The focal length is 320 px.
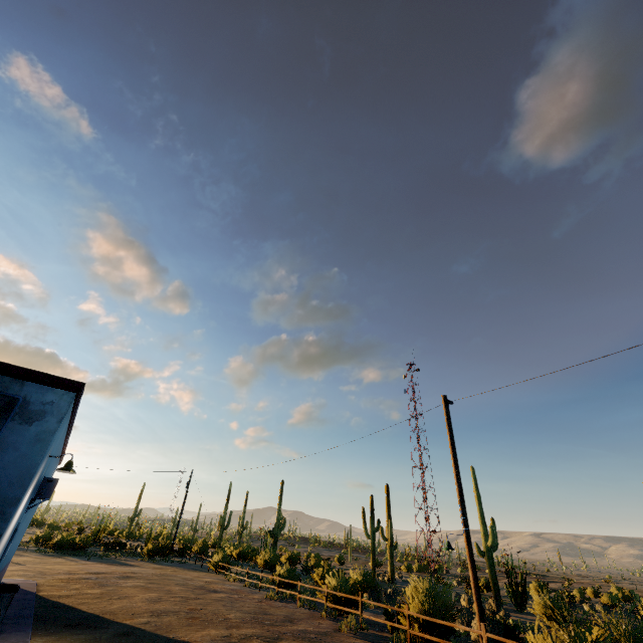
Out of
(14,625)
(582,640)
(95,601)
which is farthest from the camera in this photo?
(95,601)

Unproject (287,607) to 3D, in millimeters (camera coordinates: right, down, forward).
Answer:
(-1570, 13336, 15000)

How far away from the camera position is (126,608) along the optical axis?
11.1 meters

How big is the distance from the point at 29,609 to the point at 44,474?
4.17 metres

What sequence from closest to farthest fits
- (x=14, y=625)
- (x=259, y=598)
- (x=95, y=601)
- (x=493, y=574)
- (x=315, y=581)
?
1. (x=14, y=625)
2. (x=95, y=601)
3. (x=259, y=598)
4. (x=315, y=581)
5. (x=493, y=574)

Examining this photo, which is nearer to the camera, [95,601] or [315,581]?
[95,601]

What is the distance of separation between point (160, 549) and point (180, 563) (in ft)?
15.2

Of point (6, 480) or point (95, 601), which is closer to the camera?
point (6, 480)

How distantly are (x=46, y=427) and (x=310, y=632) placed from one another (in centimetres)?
1035

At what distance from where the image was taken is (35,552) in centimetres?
2944

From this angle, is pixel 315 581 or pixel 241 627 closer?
pixel 241 627

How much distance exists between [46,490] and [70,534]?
36.7m

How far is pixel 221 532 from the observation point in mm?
43625

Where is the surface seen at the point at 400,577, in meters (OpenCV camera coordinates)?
(10.46, 33.90, 42.62)

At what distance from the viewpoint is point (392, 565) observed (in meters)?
36.8

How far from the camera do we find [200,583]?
65.6 feet

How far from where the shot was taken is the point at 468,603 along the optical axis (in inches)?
949

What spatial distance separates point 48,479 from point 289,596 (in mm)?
15748

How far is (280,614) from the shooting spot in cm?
1307

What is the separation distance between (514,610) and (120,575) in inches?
1170

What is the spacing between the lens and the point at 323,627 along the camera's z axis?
11.7m

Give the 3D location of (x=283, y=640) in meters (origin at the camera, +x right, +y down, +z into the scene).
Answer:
(-1.06, 8.98, 9.05)

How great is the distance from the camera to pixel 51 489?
31.1 ft
